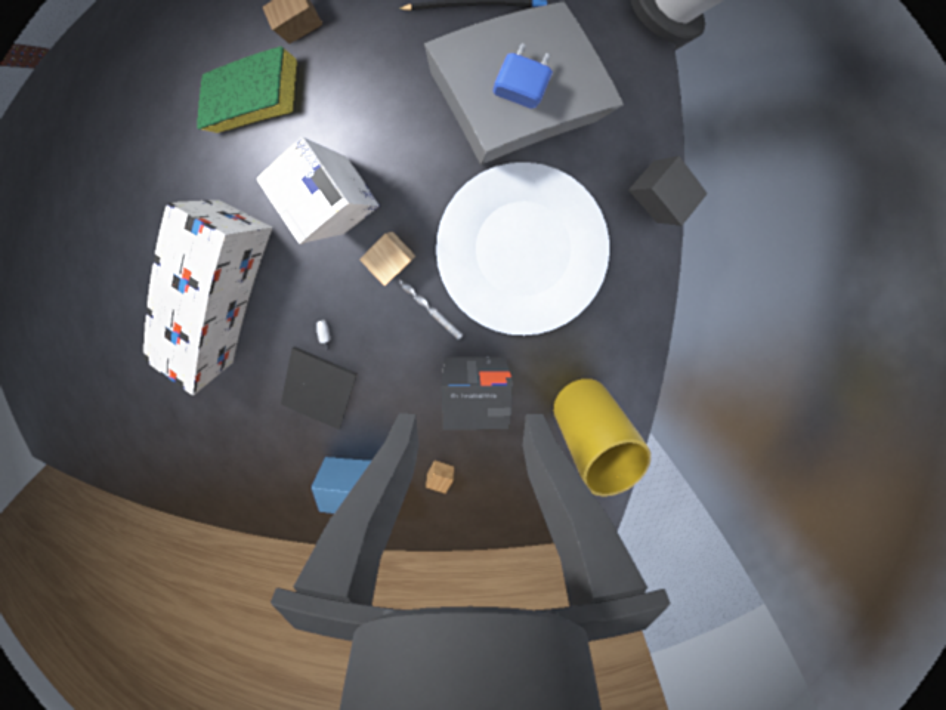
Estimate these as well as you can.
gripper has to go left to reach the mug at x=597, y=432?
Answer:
No
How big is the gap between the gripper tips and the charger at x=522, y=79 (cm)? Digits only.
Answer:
22.3
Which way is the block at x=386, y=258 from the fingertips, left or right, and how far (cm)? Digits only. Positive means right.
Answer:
-7.3
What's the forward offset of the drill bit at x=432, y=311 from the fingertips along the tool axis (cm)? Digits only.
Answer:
19.3
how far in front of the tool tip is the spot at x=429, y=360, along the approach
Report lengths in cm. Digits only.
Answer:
19.7
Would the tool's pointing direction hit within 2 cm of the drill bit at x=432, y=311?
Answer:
No
